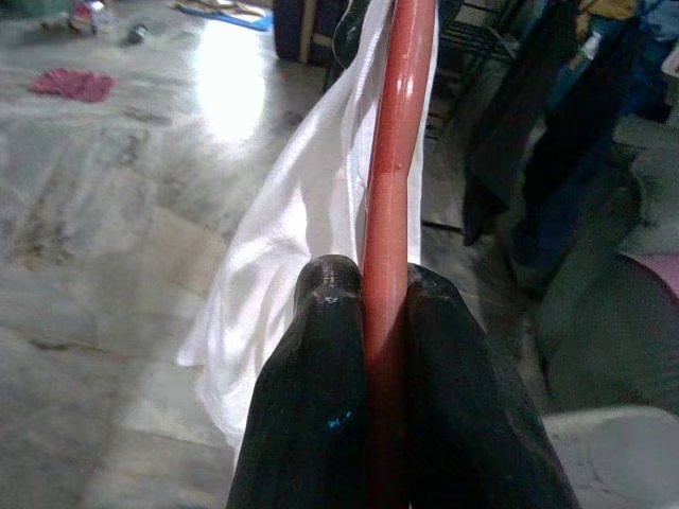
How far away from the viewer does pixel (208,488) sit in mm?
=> 776 mm
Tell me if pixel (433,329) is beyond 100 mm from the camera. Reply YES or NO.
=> NO
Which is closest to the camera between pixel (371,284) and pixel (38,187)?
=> Pixel (371,284)
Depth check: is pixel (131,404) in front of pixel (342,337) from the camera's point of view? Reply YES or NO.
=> NO
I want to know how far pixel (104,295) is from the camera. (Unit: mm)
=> 1009 mm
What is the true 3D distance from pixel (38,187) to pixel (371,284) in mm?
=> 1470 mm
